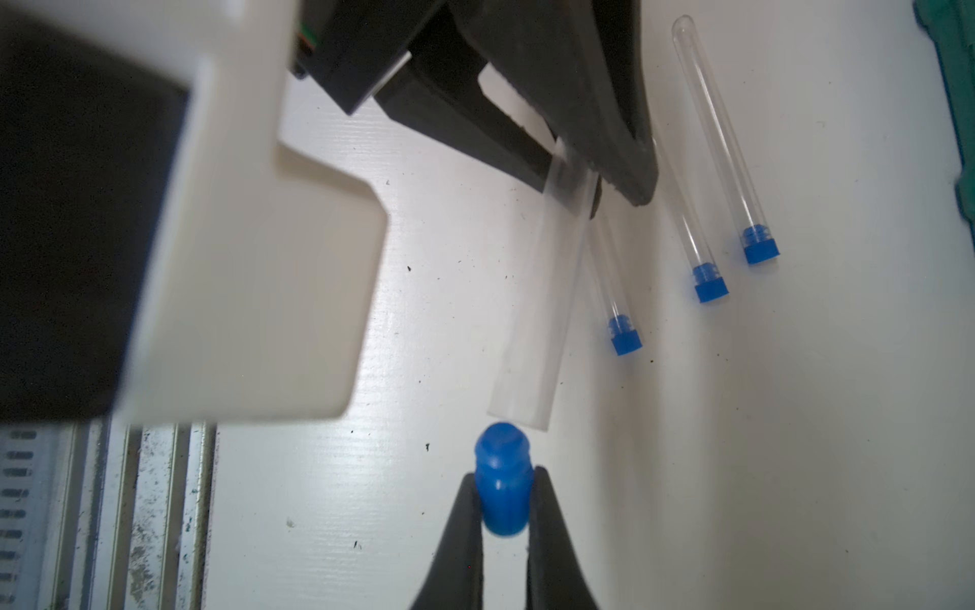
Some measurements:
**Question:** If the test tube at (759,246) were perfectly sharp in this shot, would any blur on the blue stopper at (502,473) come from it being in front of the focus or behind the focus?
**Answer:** in front of the focus

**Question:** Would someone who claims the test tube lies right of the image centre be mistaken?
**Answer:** no

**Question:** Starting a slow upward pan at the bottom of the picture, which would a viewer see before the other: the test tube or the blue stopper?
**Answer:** the blue stopper

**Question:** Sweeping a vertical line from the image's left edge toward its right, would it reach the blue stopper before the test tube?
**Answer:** yes

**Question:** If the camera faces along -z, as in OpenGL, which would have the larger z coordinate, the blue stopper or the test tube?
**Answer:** the blue stopper

